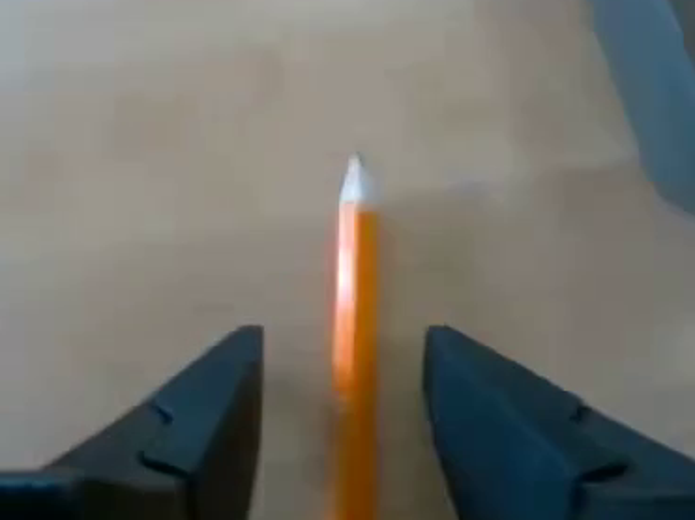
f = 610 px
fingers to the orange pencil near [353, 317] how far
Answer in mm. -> 9 mm
